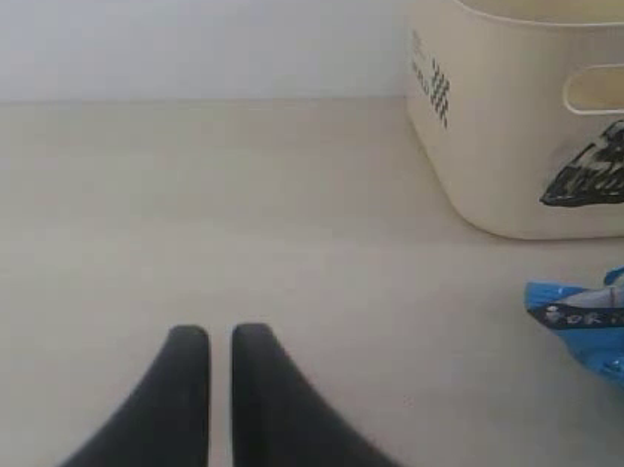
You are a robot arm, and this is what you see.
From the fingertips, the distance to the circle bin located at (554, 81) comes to 32.8 cm.
